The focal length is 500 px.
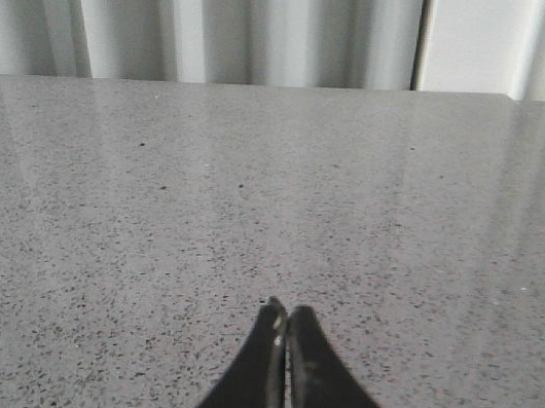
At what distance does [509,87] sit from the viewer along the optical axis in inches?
25.07

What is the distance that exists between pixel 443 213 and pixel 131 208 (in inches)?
9.04

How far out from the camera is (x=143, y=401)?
0.725 ft

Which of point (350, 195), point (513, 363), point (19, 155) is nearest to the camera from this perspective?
point (513, 363)

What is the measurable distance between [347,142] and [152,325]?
29.4 centimetres

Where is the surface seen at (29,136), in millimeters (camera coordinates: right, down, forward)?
(-228, -64, 483)

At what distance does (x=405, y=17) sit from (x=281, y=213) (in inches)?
14.47

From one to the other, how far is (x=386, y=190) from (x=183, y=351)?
0.729ft

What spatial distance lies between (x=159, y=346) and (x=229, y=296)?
1.93 inches

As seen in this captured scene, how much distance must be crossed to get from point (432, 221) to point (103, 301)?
0.227 metres

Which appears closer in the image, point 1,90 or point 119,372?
point 119,372

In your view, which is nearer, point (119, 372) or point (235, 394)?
point (235, 394)

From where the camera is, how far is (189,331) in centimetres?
25.8

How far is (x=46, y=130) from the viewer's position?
0.497m

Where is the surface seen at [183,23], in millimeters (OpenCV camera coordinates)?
(-111, -226, 634)

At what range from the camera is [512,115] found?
1.880ft

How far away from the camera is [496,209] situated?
1.243ft

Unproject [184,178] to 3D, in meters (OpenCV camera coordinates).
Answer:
(-0.072, -0.021, 0.412)

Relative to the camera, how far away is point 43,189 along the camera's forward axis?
15.35 inches

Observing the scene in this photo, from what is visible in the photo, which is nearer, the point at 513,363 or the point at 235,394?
the point at 235,394

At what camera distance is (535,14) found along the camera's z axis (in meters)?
0.582

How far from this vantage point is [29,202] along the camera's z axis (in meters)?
0.370

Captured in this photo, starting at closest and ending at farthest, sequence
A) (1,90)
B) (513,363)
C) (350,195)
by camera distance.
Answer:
(513,363), (350,195), (1,90)
